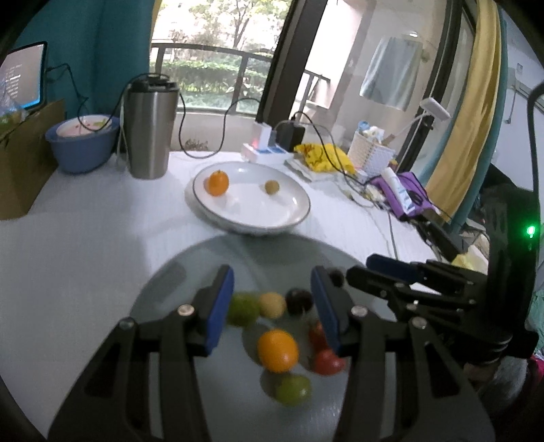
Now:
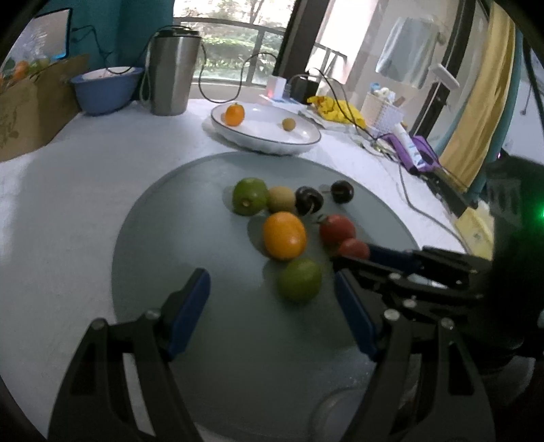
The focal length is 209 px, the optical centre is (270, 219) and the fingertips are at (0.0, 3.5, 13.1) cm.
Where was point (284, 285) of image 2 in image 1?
[279, 395]
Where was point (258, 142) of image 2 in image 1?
[245, 229]
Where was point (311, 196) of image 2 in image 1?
[302, 298]
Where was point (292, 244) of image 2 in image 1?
[286, 361]
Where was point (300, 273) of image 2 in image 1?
[293, 387]
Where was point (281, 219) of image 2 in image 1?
[275, 339]
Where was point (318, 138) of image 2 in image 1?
[307, 209]
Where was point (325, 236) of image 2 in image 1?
[314, 339]
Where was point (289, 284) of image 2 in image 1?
[284, 397]
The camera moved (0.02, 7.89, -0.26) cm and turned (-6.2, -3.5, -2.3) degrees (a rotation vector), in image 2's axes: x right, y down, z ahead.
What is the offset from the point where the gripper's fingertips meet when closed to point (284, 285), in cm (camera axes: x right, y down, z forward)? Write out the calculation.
Same point in image 1: (279, 395)
Lens distortion: too large to triangulate
Estimated depth ~ 12.6 cm
Right of the camera = (x - centre x) * depth / focal length = (284 - 270) * 12.6 / 209 = 0.8 cm
Down from the camera = (y - centre y) * depth / focal length = (285 - 219) * 12.6 / 209 = 4.0 cm
From the fingertips = (right, down, depth) - fingertips = (0.8, 4.0, 12.6) - (0.0, 3.5, 13.1) = (0.8, 0.5, -0.5) cm
Would closing now pinch that exact spot? yes
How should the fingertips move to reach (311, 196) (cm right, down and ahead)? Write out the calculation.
Same point in image 1: (302, 298)
Lens distortion: too large to triangulate
Estimated depth ~ 19.0 cm
Right of the camera = (x - centre x) * depth / focal length = (311 - 270) * 19.0 / 209 = 3.7 cm
Down from the camera = (y - centre y) * depth / focal length = (196 - 219) * 19.0 / 209 = -2.1 cm
From the fingertips = (right, down, depth) - fingertips = (3.7, -2.1, 19.0) - (0.0, 3.5, 13.1) = (3.7, -5.6, 5.9) cm
Would closing now pinch that exact spot? no
